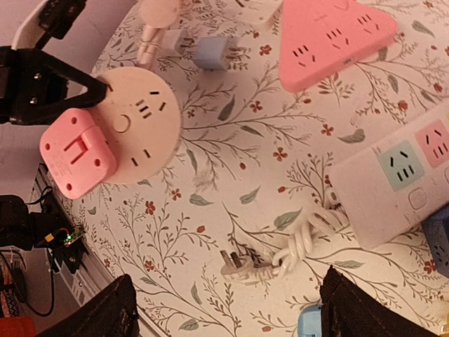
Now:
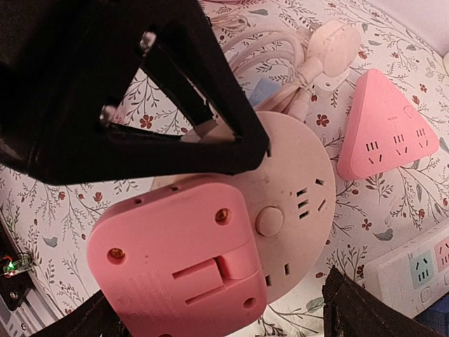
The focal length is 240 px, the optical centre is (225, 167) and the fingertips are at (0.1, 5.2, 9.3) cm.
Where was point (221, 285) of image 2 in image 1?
[81, 152]
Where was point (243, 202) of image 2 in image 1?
[86, 113]
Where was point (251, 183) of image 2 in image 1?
[105, 107]
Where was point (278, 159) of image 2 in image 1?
[117, 90]
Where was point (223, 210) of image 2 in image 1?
[73, 118]
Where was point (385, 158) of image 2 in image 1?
[320, 57]
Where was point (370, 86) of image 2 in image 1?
[287, 0]
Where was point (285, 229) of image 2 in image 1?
[134, 126]
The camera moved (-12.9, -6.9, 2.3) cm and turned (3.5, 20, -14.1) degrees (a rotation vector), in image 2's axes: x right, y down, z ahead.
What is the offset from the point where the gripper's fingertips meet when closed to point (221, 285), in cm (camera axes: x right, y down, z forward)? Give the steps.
Match in image 1: (81, 152)
Lens distortion: too large to triangulate
Depth ≈ 7.6 cm
Right of the camera ≈ -0.2 cm
Down from the camera ≈ 4.1 cm
Offset = (right, down, depth) - fingertips = (-0.2, 4.1, 7.6) - (0.1, 5.2, 9.3) = (-0.3, -1.1, -1.7) cm
Is that point where the fingertips would close? maybe
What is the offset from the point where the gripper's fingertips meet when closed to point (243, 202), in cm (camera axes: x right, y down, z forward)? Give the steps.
Match in image 1: (86, 113)
Lens distortion: too large to triangulate
Depth ≈ 7.8 cm
Right of the camera = (x - centre x) * depth / focal length = (243 - 225) * 7.8 / 240 = 0.6 cm
Down from the camera = (y - centre y) * depth / focal length = (202 - 167) * 7.8 / 240 = 1.1 cm
Offset = (right, down, depth) - fingertips = (0.6, 1.1, 7.8) - (0.1, 5.2, 9.3) = (0.5, -4.1, -1.5) cm
Is that point where the fingertips would close? no
